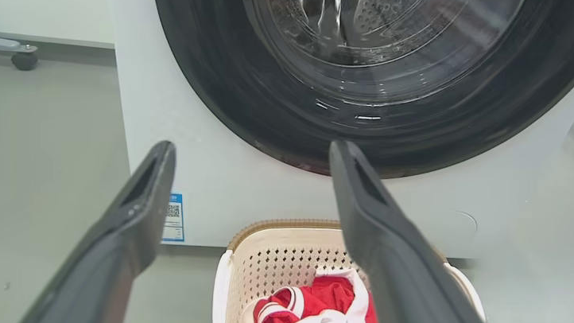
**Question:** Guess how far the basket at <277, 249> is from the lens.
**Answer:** 558 millimeters

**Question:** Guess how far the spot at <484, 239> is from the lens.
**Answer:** 665 millimeters

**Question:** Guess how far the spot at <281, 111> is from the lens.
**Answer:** 468 millimeters

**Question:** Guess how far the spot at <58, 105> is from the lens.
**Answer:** 947 millimeters

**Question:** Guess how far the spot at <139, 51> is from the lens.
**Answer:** 441 millimeters

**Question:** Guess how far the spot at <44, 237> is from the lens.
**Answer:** 627 millimeters

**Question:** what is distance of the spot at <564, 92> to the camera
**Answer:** 466 millimeters

